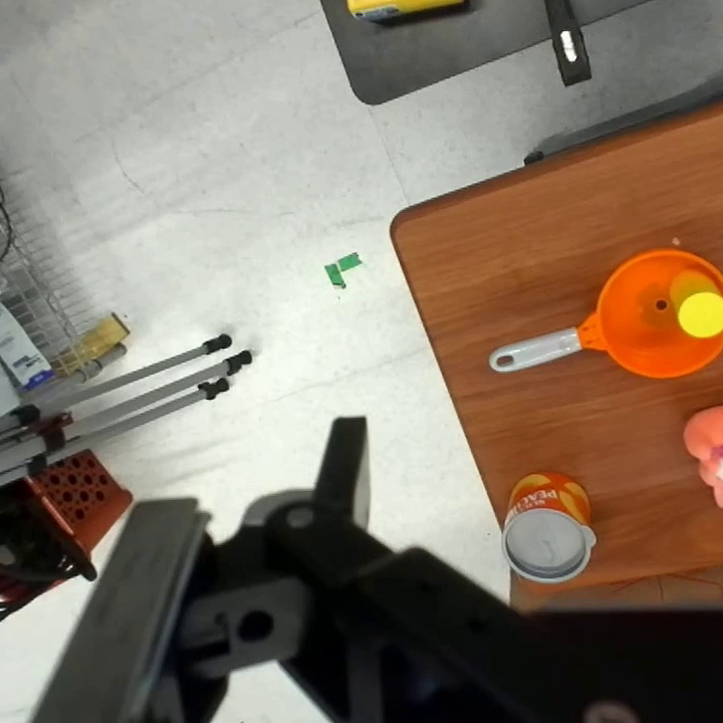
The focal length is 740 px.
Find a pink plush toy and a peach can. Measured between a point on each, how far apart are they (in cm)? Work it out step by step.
Pink plush toy: at (715, 442), depth ≈ 53.8 cm
Peach can: at (550, 538), depth ≈ 56.2 cm
Offset across the image ≈ 13.9 cm
Depth offset = 56.2 − 53.8 = 2.4 cm
Total distance = √(offset across the image² + depth offset²) = √(13.9² + 2.4²) = 14.1 cm
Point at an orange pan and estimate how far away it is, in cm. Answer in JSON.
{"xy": [639, 344], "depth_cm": 53.7}
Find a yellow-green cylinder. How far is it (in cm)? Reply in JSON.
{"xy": [703, 314], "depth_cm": 45.2}
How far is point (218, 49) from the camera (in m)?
1.248
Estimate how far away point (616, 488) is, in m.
0.598
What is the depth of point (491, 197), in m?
0.525
